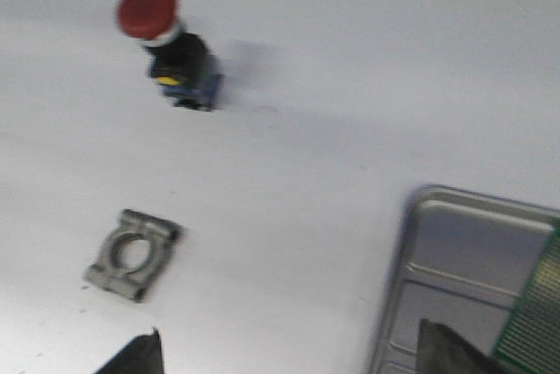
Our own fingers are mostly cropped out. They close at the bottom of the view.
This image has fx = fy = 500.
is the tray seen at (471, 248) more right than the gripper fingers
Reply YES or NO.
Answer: YES
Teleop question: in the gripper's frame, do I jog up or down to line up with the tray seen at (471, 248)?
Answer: down
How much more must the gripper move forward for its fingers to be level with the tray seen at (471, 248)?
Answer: 6.2 in
